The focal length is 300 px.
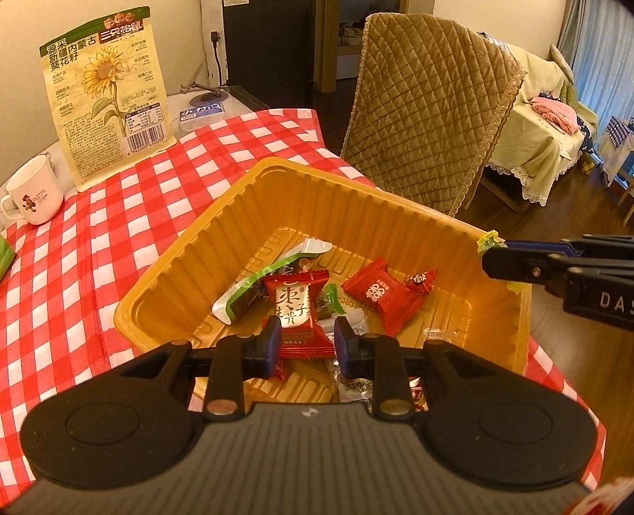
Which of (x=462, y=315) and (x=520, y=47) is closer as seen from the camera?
(x=462, y=315)

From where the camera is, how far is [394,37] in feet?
1.88

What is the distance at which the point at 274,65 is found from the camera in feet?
2.53

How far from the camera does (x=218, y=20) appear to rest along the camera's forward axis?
614 millimetres

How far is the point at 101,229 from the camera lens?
30.8cm

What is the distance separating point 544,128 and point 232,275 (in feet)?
5.50

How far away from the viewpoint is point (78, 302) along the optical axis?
241mm

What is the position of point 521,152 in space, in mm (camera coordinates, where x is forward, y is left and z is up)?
(1272, -1187, 547)

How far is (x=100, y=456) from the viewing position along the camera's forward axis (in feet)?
0.12

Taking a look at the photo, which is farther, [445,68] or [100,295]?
[445,68]

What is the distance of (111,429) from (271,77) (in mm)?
946

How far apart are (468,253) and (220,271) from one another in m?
0.22

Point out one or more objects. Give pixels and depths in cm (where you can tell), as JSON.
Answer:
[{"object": "sunflower seed bag", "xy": [105, 85], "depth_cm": 31.7}, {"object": "green-and-silver wrapper", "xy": [254, 285], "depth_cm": 22.6}, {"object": "small red candy", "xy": [420, 279], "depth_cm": 24.1}, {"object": "white mug", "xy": [33, 196]}, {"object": "red candy packet", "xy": [298, 313], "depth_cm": 20.0}]

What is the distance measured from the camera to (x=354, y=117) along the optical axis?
79.0cm

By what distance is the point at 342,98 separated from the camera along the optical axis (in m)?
2.44

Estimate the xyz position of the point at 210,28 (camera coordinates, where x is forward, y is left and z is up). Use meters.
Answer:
(0.703, 0.314, 0.704)

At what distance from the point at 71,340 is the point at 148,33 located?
44.7cm

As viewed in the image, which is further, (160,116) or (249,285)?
(160,116)
